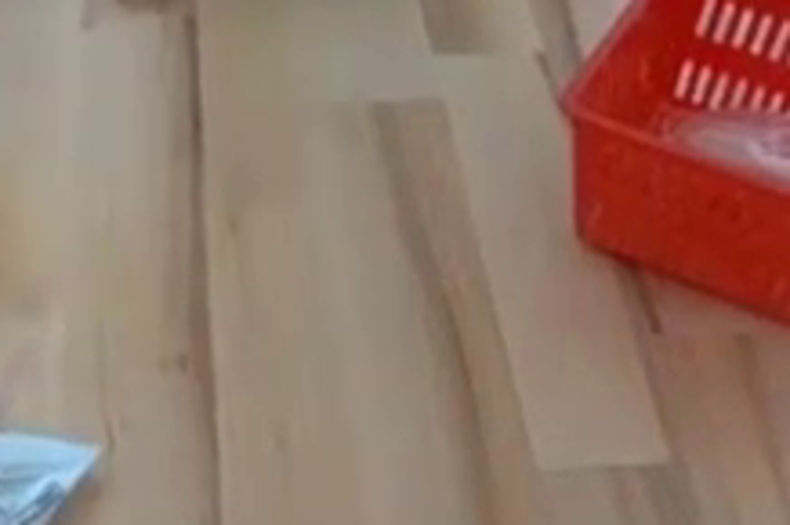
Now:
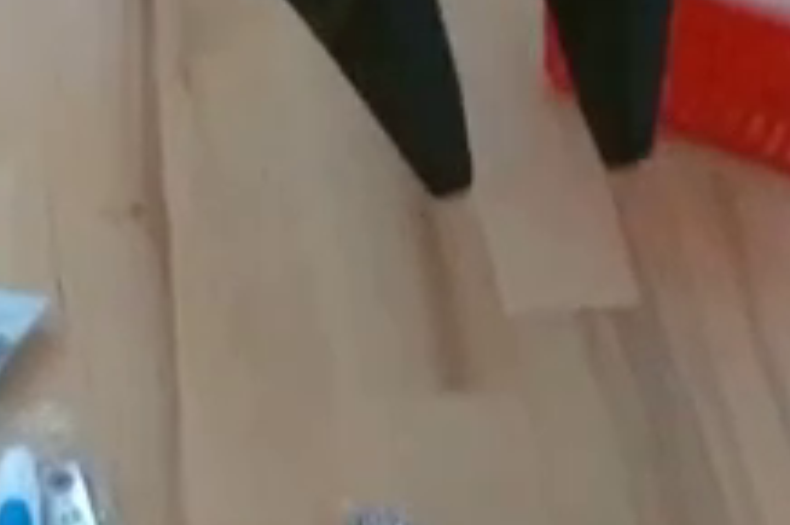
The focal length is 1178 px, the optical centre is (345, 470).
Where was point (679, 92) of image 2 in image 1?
[706, 254]
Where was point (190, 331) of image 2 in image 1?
[234, 481]
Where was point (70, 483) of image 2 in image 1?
out of view
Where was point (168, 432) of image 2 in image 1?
out of view
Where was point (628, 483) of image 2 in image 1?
out of view
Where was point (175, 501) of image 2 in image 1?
out of view
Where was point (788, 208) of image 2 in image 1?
out of view
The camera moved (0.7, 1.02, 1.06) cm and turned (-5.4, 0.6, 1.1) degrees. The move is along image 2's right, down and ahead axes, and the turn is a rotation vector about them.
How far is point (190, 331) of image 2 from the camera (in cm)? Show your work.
Match in image 1: (234, 481)
Lens distortion: small
With the camera's turn undone = (234, 481) rotated by (5.4, -0.6, -1.1) degrees = (220, 372)
Parallax in y = 372 - 331 = 41 px
Pixels from centre = 372 - 470 = -98 px
Depth = (focal length * move down - pixels from centre * move ahead) / parallax = (1178 * 1.02 - (-98) * 1.06) / 41 = (1201.56 - (-103.88)) / 41 = 1305.44 / 41 = 31.8 cm
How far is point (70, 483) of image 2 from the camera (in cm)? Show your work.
Match in image 1: out of view, so can't triangulate
Depth by eye ~ 29.6 cm
